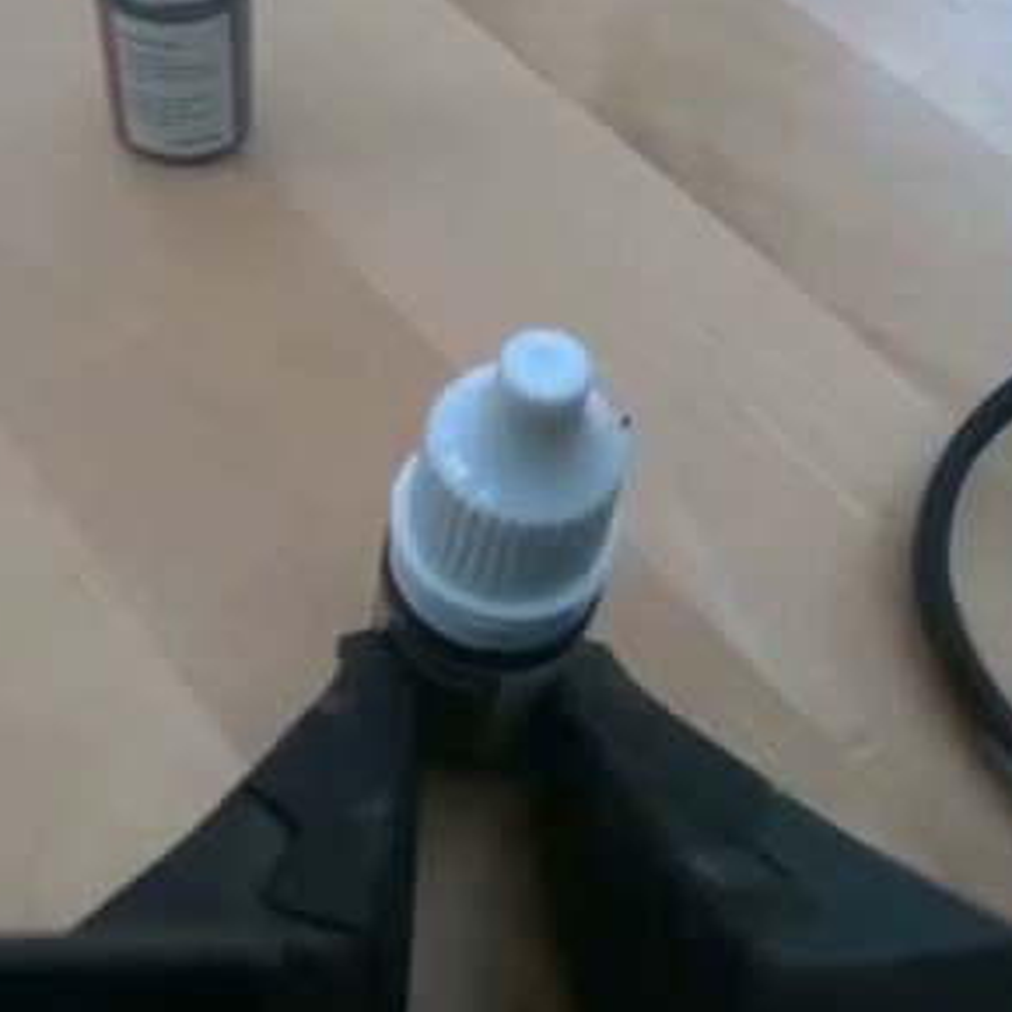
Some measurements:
In reality, the cap at (509, 484) is 1.6 cm wide.
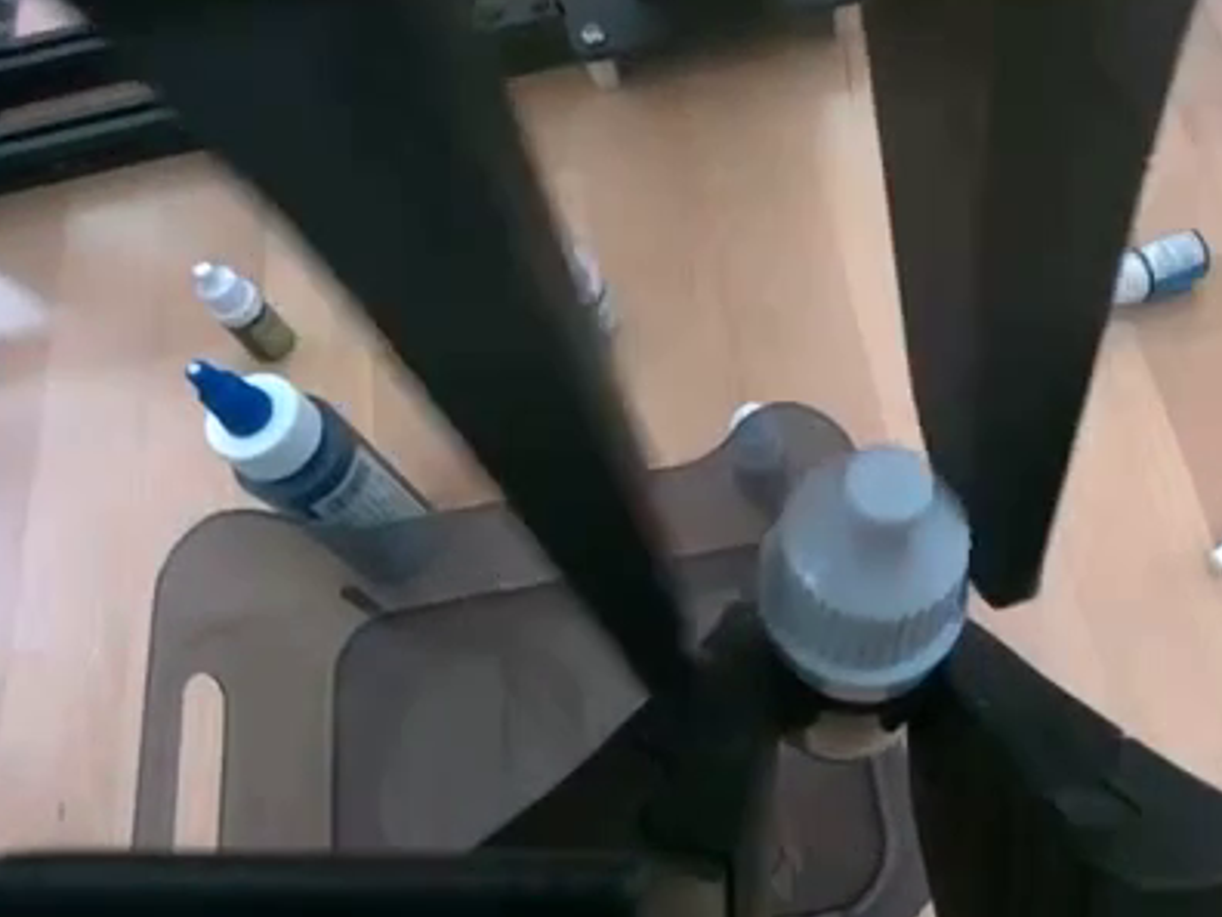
In reality, the white cap at (865, 541) is 1.7 cm wide.
